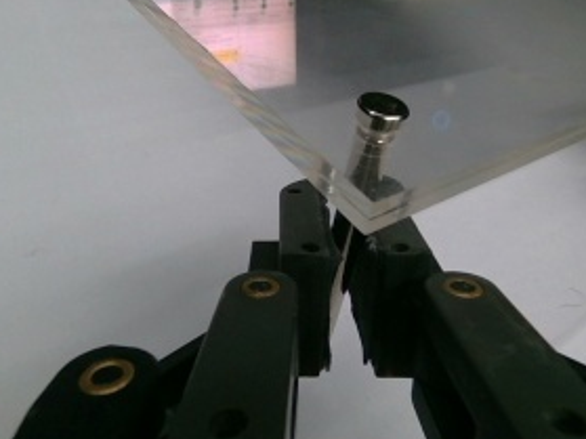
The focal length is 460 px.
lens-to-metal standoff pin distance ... 9 centimeters
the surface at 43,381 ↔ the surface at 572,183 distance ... 24 centimeters
